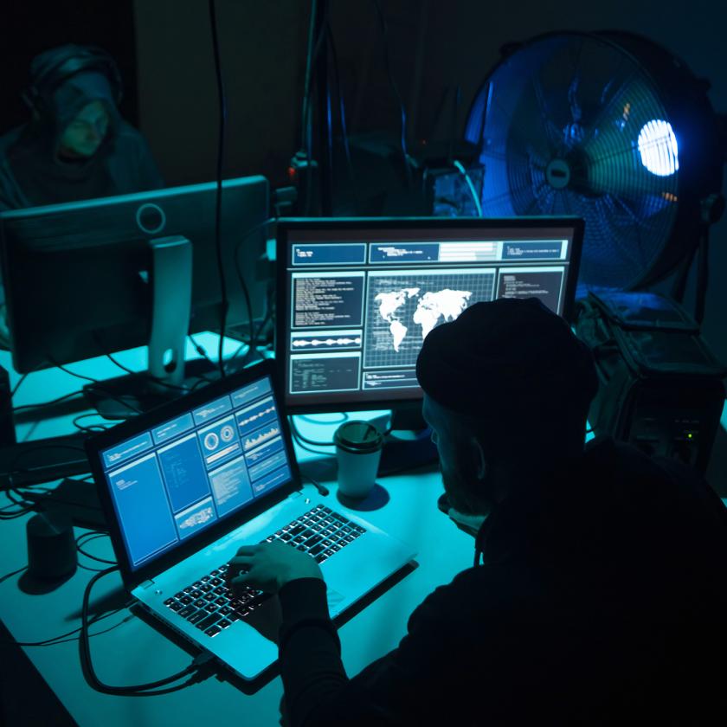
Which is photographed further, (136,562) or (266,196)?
(266,196)

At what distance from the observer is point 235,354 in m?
1.90

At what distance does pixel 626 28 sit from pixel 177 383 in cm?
200

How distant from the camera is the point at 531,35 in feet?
10.1

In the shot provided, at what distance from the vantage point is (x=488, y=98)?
74.0 inches

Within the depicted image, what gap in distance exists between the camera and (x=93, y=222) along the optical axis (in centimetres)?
151

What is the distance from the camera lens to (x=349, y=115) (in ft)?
13.1

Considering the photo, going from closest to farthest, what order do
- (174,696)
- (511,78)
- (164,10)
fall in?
(174,696), (511,78), (164,10)

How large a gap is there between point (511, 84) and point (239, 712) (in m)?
1.48

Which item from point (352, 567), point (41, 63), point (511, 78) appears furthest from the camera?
point (41, 63)

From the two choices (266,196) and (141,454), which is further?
(266,196)

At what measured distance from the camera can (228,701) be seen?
1028 millimetres

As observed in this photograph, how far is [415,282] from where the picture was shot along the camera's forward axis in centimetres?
147

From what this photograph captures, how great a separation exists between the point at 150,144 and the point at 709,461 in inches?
115

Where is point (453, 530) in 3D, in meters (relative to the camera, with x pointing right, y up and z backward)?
(0.16, -0.29, -1.37)

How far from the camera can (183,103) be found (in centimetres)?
364

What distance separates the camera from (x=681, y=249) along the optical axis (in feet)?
5.44

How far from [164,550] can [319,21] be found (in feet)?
3.27

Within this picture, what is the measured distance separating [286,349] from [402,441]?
1.07 ft

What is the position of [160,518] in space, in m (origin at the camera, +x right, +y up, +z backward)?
(-0.31, -0.24, -1.20)

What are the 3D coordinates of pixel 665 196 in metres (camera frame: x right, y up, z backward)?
(0.62, 0.35, -1.62)

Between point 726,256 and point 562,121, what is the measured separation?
3.36 ft

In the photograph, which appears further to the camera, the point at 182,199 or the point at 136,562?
the point at 182,199
